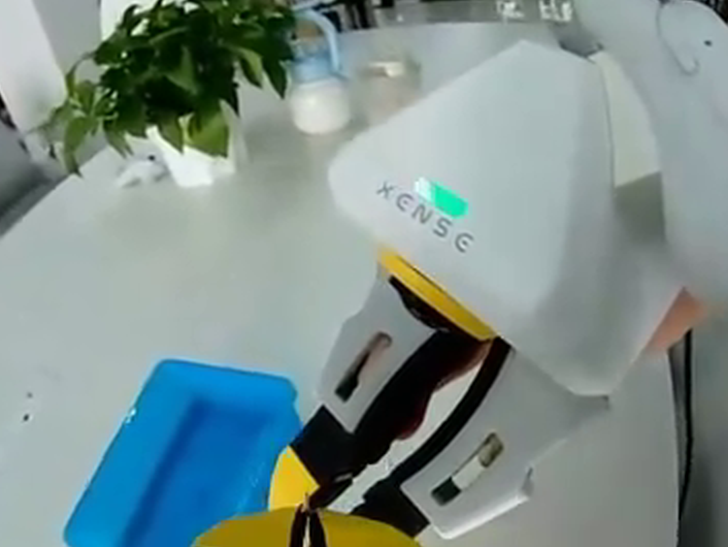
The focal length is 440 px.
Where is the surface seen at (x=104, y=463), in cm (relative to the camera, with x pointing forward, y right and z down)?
(24.4, -17.9, 13.4)

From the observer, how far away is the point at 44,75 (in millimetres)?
2026

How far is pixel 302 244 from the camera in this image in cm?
48.4

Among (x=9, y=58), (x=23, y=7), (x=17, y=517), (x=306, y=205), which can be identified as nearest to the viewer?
(x=17, y=517)

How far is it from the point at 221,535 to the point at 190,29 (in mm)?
572

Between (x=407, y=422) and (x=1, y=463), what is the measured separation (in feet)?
1.450

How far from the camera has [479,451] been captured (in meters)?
0.120

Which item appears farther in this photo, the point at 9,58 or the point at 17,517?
the point at 9,58

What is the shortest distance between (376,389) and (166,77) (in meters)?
0.472

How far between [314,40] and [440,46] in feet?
1.903

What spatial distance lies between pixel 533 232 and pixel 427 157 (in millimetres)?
21

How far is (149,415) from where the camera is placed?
0.951 feet

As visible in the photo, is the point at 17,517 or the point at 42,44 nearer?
the point at 17,517

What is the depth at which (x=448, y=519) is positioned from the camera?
0.120 metres

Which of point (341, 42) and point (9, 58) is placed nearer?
point (341, 42)

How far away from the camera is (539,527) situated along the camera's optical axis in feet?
0.744

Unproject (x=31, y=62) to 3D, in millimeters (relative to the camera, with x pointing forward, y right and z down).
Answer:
(1966, -2098, -1428)

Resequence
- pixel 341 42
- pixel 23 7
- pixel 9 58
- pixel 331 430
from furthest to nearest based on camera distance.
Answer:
pixel 9 58 > pixel 23 7 > pixel 341 42 > pixel 331 430

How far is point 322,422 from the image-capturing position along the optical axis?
14.8 cm

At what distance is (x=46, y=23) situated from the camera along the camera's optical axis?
1.809m

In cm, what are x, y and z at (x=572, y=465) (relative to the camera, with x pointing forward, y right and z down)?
(25.3, 14.7, 12.8)

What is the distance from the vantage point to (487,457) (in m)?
0.119

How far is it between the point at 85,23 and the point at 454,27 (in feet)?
7.862
